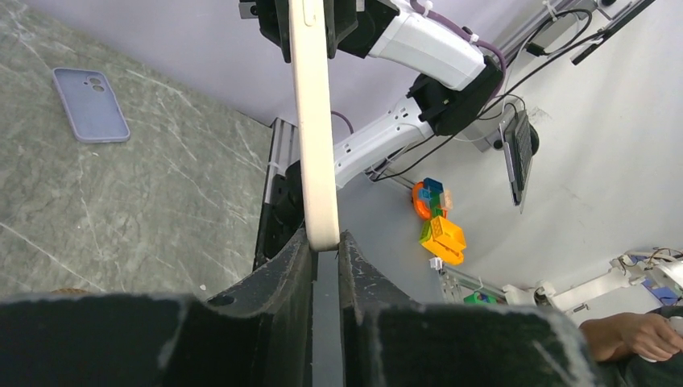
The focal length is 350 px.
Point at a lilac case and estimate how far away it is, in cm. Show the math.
Position in the image: (91, 104)
Edges: (66, 114), (114, 95)
Span in the image = √((114 - 66)² + (114 - 95)²) = 52 px
Actual span ≈ 8.9 cm
Distance from the camera = focal length · actual span / span in the image = 350 · 8.9 / 52 = 59.9 cm
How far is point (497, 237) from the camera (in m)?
1.518
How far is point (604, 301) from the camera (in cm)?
93.8
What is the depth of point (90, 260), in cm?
44.7
